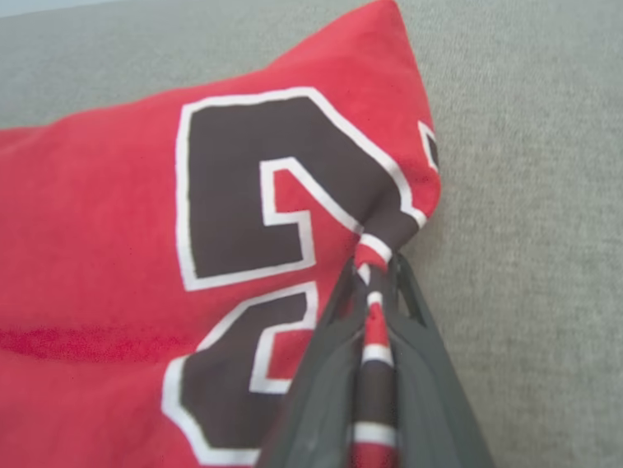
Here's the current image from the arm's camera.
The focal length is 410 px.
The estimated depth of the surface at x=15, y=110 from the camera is 0.256m.
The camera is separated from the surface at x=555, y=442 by 0.079m.
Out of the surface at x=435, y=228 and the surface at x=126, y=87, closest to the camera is the surface at x=435, y=228.
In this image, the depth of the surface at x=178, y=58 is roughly 0.248m.
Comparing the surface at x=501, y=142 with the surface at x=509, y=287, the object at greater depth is the surface at x=501, y=142.
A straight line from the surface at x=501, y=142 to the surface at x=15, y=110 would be 0.262m long.
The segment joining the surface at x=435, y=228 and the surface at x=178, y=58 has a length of 0.195m.
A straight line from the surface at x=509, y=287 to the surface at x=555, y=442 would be 0.040m long.
